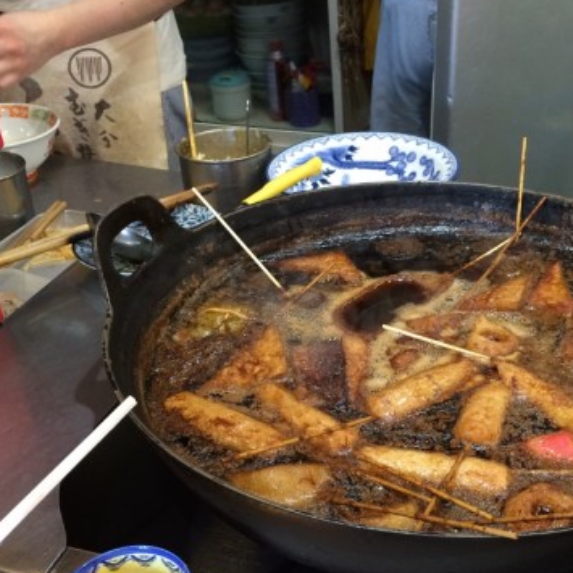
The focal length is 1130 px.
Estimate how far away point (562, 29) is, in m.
1.56
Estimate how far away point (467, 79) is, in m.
1.60
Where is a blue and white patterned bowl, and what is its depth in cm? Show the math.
Pixel: (368, 160)
Opposite edges: (268, 165), (455, 158)
Span in the image = sqrt((455 - 268)**2 + (165 - 158)**2) = 187 px
Real span ~ 19.9 cm
Depth = focal length * real span / span in the image = 1130 * 19.9 / 187 = 120.3 cm
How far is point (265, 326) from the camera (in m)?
0.93
